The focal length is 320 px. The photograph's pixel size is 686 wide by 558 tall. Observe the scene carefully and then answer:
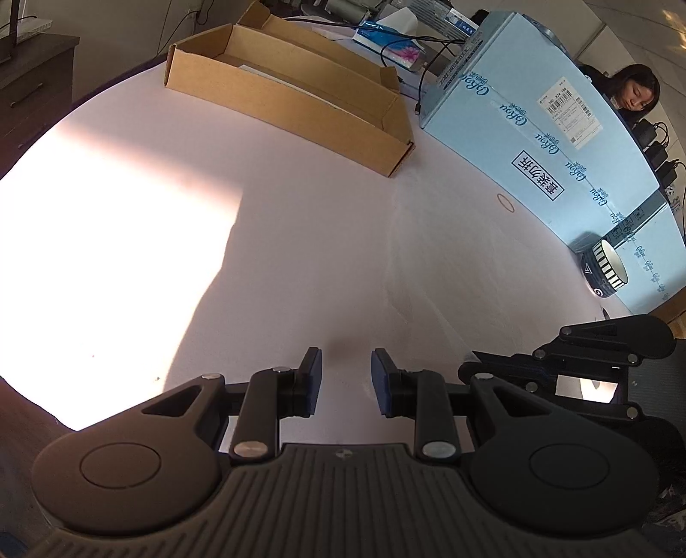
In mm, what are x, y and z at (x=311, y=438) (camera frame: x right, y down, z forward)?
(-18, 86, 160)

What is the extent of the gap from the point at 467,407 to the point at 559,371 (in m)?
0.104

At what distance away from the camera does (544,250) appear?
1.592 ft

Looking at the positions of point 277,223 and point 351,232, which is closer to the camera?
point 277,223

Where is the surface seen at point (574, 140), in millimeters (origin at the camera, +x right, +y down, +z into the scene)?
(415, -252, 427)

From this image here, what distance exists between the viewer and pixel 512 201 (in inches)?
20.89

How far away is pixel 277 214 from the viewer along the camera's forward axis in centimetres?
23.4

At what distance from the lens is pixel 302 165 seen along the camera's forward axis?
0.281 metres

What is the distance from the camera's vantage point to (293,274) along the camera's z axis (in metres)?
0.212

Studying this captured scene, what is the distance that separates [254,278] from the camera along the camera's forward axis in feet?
0.645

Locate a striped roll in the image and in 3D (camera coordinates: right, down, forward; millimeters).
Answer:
(607,268), at (530, -22, 484)

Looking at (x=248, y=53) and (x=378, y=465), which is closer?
(x=378, y=465)

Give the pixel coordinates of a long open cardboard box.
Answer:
(292, 86)

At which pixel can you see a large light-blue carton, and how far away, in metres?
(549, 142), 0.449 metres

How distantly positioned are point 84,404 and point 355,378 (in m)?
0.158

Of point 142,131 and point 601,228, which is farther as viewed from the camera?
point 601,228

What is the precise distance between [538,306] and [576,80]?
386 millimetres

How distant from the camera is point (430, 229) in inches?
12.73

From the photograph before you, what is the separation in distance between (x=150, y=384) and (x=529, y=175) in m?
0.635

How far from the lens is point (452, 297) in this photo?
0.916ft
